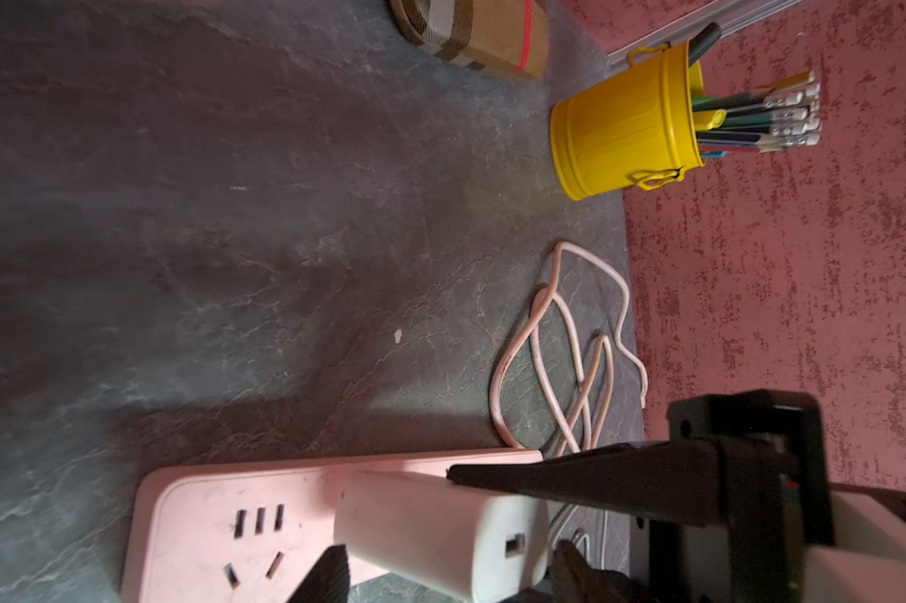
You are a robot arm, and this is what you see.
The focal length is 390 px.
Depth to the power strip located at 197,537, please. Use inches. Answer in a sentence.
Answer: The power strip located at 197,537 sits about 4.5 inches away.
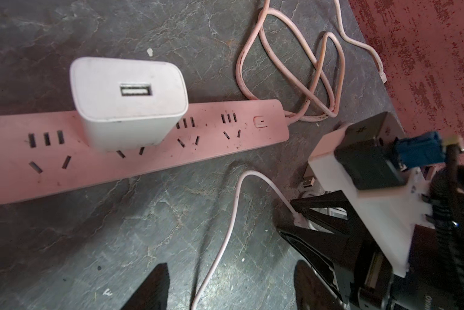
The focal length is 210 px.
Depth to the white USB adapter, please. Use inches. Answer in a sentence.
Answer: The white USB adapter sits about 3.5 inches away.
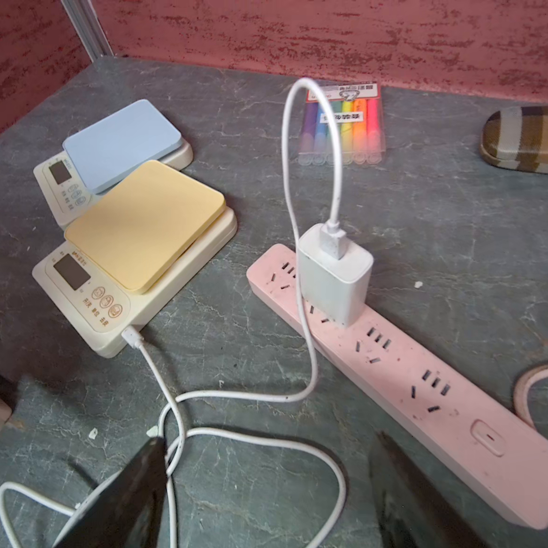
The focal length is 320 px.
Depth to the white charger located at 335,278, please. Use inches. Answer in a sentence.
Answer: The white charger located at 335,278 sits about 7.4 inches away.
